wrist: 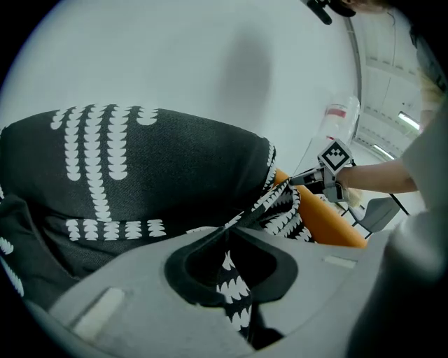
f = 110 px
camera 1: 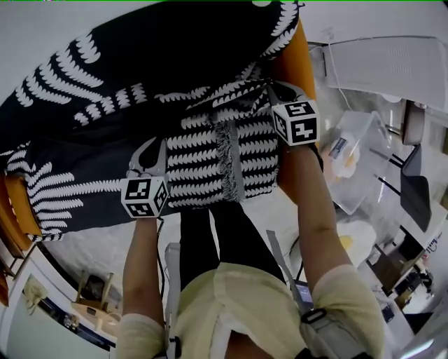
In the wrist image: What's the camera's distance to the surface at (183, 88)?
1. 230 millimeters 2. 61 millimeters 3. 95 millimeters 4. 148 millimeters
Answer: 1
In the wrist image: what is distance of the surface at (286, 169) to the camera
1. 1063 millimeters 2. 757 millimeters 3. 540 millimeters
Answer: 2
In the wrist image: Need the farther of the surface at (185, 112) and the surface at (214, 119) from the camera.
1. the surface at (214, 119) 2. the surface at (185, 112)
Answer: 1
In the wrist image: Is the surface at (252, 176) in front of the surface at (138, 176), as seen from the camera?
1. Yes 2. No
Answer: 2
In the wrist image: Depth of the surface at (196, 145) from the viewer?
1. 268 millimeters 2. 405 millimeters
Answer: 1
